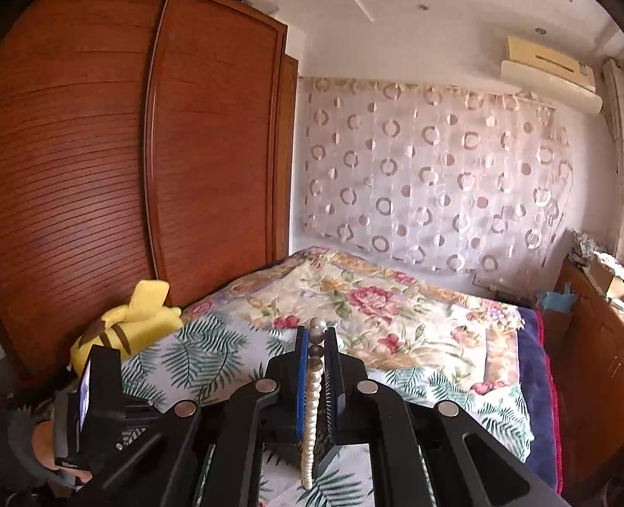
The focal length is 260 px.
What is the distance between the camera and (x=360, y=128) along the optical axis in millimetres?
1945

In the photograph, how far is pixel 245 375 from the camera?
1.301ft

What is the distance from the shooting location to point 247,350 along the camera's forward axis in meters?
0.455

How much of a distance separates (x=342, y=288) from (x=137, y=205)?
100.0cm

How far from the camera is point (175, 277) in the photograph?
0.983 m

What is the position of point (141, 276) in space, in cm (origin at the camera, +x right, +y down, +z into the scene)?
(-67.1, 7.8, 86.5)

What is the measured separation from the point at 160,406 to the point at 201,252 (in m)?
0.861

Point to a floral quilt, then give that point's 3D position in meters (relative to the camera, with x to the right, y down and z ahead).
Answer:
(372,299), at (0.288, 0.216, 1.198)

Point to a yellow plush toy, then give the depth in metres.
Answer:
[125,324], 0.587 metres

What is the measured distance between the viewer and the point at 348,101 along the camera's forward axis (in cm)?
192.0

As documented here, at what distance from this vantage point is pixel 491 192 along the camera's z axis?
1.555 meters

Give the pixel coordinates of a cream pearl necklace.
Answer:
(310, 413)

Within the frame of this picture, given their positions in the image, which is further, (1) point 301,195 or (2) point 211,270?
(1) point 301,195

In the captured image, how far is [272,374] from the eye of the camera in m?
0.089

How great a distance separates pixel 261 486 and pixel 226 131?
3.964ft

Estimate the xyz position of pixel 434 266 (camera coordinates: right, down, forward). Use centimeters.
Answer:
(99.4, 9.5, 195.1)

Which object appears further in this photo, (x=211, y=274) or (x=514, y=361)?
(x=211, y=274)

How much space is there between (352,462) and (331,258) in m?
1.283

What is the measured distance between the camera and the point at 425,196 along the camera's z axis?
1.842 m

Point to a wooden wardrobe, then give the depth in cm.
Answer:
(106,164), 64.1 cm

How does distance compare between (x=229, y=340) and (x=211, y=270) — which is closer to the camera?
(x=229, y=340)
